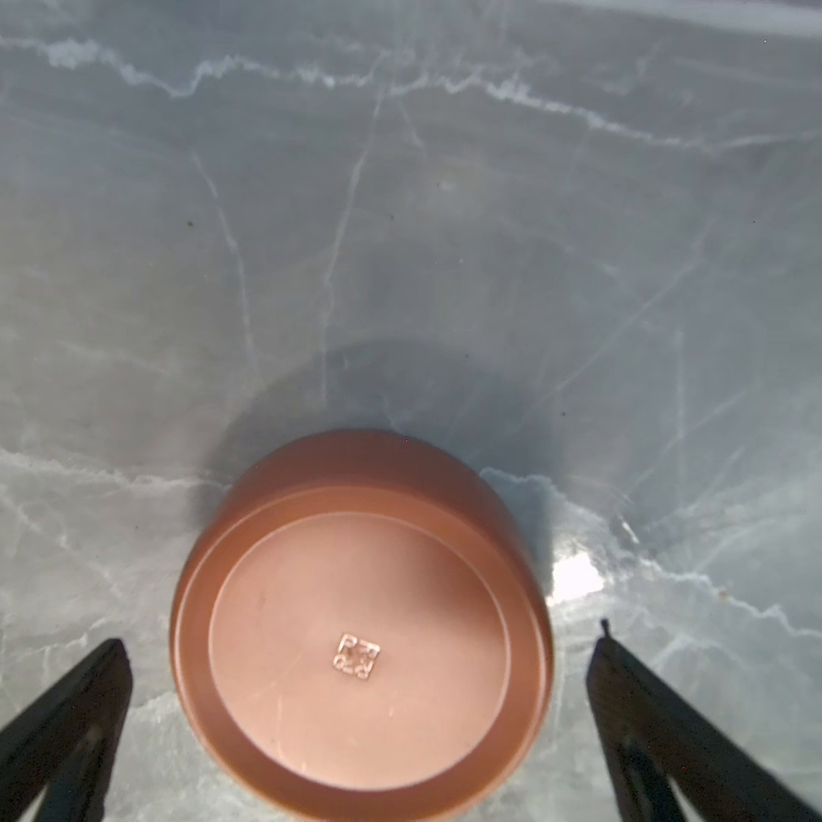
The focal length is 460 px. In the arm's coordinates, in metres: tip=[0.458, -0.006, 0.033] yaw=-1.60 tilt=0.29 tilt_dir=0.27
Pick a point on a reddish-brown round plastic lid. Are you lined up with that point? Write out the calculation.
Reddish-brown round plastic lid: at (360, 626)
Spot straight below the gripper: (362, 653)
Error right in the image ≈ 0.000 m
Error up in the image ≈ 0.006 m
Image right, in the arm's axes = (cos(yaw), sin(yaw)) = (cos(-1.60), sin(-1.60)) = (-0.029, -1.000)
Image up, in the arm's axes = (-sin(yaw), cos(yaw)) = (1.000, -0.029)
Move = error right × image right + error up × image up = 0.000 × (-0.029, -1.000) + 0.006 × (1.000, -0.029) = (0.006, 0.000) m
Target = tip + move = (0.458, -0.006) + (0.006, 0.000) = (0.464, -0.006) m
Length of the move = √(0.006² + 0.000²) = 0.006 m
Lined up (within 0.02 m)? 0.006 < 0.02, so yes
